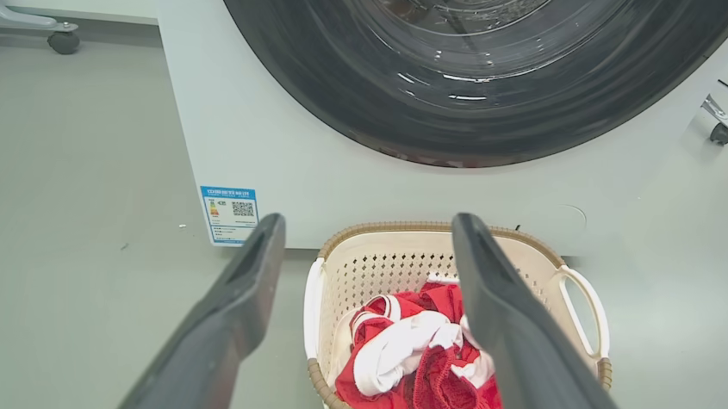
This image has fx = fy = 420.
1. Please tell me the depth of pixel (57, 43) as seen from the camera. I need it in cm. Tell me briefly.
Seen from the camera, pixel (57, 43) lies at a depth of 108.1 centimeters.
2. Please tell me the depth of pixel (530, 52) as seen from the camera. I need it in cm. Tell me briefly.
Seen from the camera, pixel (530, 52) lies at a depth of 43.8 centimeters.
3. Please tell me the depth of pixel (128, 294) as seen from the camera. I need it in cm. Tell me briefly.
Seen from the camera, pixel (128, 294) lies at a depth of 57.8 centimeters.
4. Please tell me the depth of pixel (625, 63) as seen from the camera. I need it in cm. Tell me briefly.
Seen from the camera, pixel (625, 63) lies at a depth of 41.8 centimeters.
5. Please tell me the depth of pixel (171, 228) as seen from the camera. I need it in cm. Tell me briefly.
Seen from the camera, pixel (171, 228) lies at a depth of 67.6 centimeters.
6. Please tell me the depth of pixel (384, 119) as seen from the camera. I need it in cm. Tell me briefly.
Seen from the camera, pixel (384, 119) lies at a depth of 44.0 centimeters.
